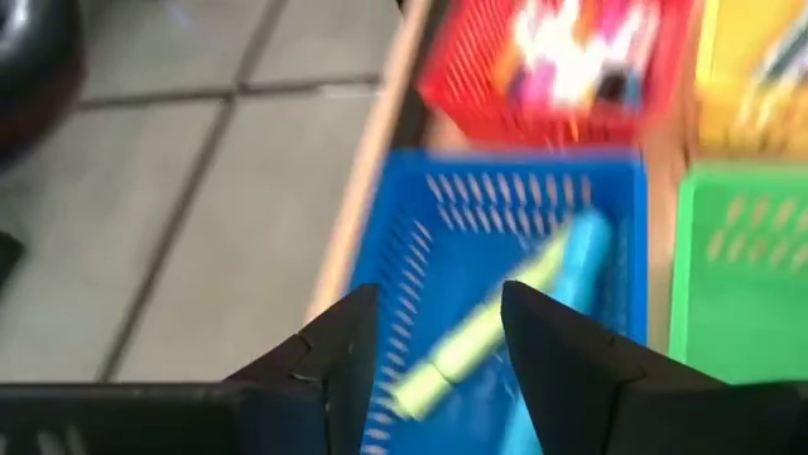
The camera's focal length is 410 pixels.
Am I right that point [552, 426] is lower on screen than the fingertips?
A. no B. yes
B
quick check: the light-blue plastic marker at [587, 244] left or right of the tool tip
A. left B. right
B
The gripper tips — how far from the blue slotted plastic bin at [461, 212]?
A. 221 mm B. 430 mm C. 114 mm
C
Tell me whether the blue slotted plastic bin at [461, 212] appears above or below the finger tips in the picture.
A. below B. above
B
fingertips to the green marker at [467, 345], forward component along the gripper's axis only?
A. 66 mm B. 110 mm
A
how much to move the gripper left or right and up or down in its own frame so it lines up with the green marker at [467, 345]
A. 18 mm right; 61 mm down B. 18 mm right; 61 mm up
A
